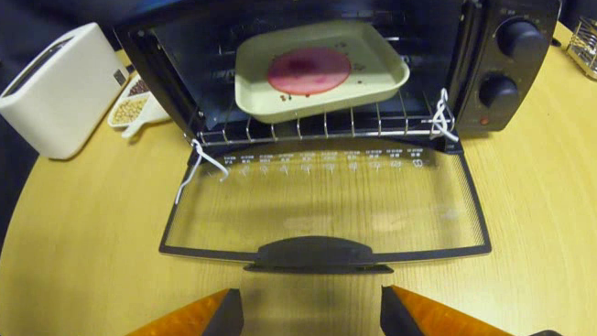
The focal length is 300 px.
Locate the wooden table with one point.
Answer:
(581, 219)

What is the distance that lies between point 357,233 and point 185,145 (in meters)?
0.238

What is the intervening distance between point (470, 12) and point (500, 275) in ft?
0.785

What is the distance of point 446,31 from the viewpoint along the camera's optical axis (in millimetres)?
203

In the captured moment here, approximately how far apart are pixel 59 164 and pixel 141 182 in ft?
0.817

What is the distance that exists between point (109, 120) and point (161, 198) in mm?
219

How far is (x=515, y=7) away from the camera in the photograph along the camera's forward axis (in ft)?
0.440

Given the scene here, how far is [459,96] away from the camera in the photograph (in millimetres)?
229

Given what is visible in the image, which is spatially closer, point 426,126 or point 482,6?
point 482,6

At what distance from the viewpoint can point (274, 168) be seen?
308 mm

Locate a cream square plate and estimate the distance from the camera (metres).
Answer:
(320,74), 0.249 metres

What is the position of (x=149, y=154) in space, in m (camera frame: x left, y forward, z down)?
(0.196, 0.361, -0.022)

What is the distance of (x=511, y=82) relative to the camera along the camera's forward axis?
0.196 m

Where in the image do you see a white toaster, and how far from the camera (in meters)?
(59, 91), 0.317 meters

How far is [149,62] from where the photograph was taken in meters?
0.216

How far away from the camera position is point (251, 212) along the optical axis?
0.283 meters

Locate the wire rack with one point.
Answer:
(316,126)

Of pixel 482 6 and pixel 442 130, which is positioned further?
pixel 442 130

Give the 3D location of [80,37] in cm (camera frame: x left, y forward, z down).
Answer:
(33.0, 32.0, -22.7)

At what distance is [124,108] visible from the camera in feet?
1.377

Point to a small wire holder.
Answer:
[596,49]

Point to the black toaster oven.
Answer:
(508, 68)

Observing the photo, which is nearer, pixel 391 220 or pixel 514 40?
pixel 514 40
